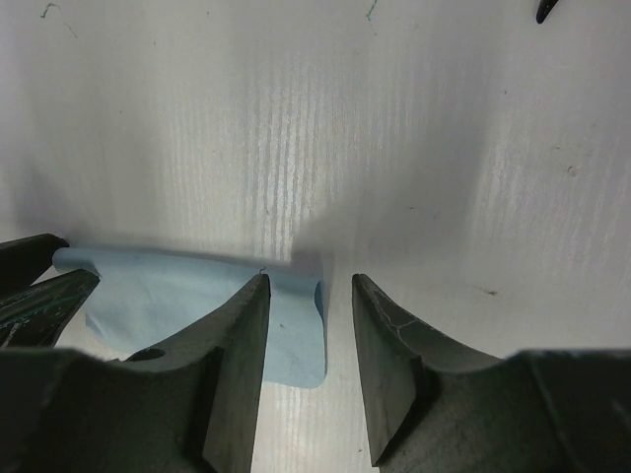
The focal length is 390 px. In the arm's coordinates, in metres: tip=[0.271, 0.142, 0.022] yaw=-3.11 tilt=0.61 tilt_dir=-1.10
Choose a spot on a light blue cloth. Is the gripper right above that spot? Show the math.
Light blue cloth: at (150, 295)
Where the gripper would land: (320, 266)
Offset right in the picture ≈ -0.089 m
Offset up in the picture ≈ -0.027 m
Picture right, in the arm's axes = (cos(yaw), sin(yaw)) = (cos(-3.11), sin(-3.11)) = (-1.000, -0.032)
Picture up, in the arm's axes = (-sin(yaw), cos(yaw)) = (0.032, -1.000)
Move = offset right · picture right + offset up · picture up = -0.089 · (-1.000, -0.032) + (-0.027) · (0.032, -1.000) = (0.088, 0.030) m
Goal = tip + move = (0.271, 0.142) + (0.088, 0.030) = (0.359, 0.172) m
Length of the move = √(0.088² + 0.030²) = 0.093 m
Lined up (within 0.02 m)? 0.093 ≥ 0.02, so no
